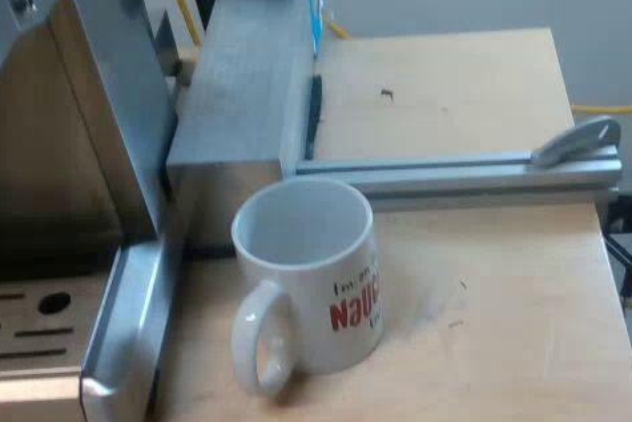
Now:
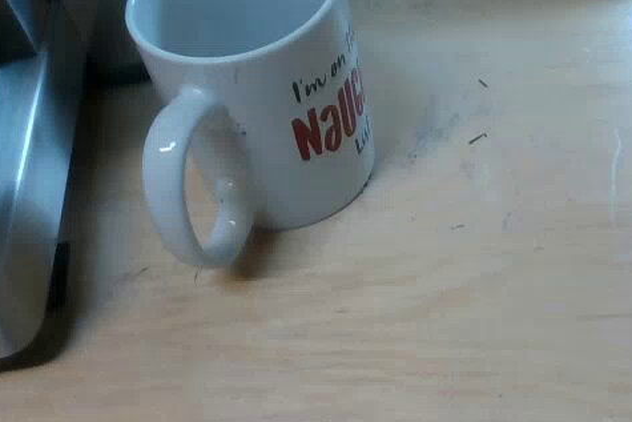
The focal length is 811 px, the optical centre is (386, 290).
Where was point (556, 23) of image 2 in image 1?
[519, 247]
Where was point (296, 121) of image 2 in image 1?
[332, 306]
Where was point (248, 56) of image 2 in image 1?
[308, 265]
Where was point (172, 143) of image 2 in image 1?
[252, 315]
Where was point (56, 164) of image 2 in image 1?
[162, 315]
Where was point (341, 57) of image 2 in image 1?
[367, 268]
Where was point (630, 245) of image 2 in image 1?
[551, 410]
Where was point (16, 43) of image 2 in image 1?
[145, 231]
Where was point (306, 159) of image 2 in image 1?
[336, 330]
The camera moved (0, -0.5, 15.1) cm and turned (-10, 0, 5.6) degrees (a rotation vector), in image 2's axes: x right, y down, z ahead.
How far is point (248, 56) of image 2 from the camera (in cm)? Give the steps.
Match in image 1: (308, 265)
Lens distortion: small
Corrected for the turn = (308, 265) rotated by (10, 0, -5.6) degrees = (297, 129)
Parallax in y = 129 - 56 = 73 px
Pixels from centre = 129 - 290 = -161 px
Depth = (focal length * move down - pixels from centre * move ahead) / parallax = (811 * (-0.5) - (-161) * 15.1) / 73 = (-405.5 - (-2431.1)) / 73 = 2025.6 / 73 = 27.7 cm
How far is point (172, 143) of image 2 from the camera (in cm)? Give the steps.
Match in image 1: (252, 315)
Lens distortion: small
Corrected for the turn = (252, 315) rotated by (10, 0, -5.6) degrees = (247, 186)
Parallax in x = 247 - 172 = 75 px
Pixels from centre = 247 - 386 = -139 px
Depth = (focal length * move right - pixels from centre * move ahead) / parallax = (811 * 0 - (-139) * 15.1) / 75 = (0 - (-2098.9)) / 75 = 2098.9 / 75 = 28.0 cm
